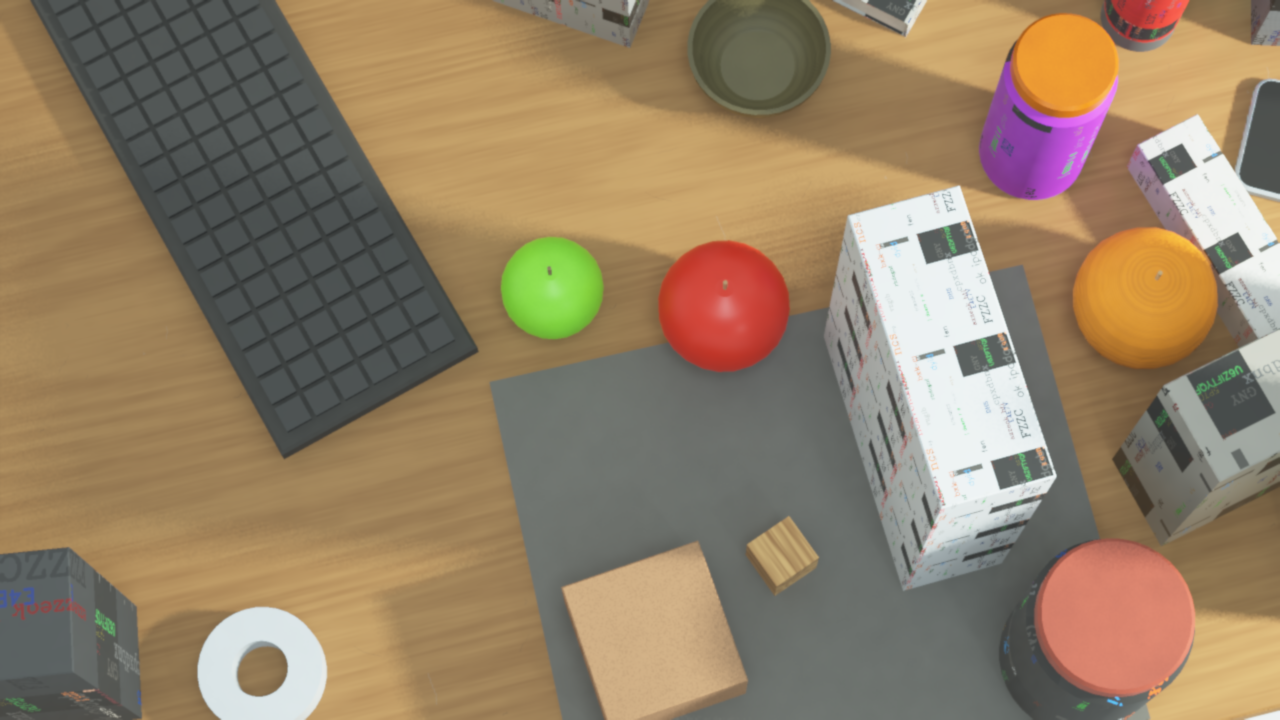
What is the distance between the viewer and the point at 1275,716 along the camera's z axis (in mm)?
2351

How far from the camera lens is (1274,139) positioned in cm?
150.8

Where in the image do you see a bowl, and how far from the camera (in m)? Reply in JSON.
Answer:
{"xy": [759, 54], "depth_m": 1.532}

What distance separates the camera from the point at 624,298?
1495 mm

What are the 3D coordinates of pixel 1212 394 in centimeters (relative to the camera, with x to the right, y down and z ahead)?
(29.7, 1.8, 130.5)

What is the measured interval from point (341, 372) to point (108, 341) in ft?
0.47

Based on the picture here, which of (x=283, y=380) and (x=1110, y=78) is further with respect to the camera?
(x=283, y=380)

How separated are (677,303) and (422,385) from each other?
0.17m

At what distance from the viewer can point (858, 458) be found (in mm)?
1463

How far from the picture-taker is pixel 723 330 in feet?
4.66

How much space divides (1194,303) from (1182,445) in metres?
0.12

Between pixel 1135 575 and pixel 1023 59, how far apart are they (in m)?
0.29

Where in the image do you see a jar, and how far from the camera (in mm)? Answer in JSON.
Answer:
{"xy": [1048, 106], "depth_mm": 1371}

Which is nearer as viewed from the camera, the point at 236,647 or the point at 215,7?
the point at 236,647

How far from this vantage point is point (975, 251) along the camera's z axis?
1.27m

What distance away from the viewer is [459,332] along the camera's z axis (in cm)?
147.6

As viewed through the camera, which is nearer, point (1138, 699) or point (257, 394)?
point (1138, 699)

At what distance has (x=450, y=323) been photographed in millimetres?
1477

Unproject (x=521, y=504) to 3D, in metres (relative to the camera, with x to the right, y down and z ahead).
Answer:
(-0.069, 0.084, 1.459)
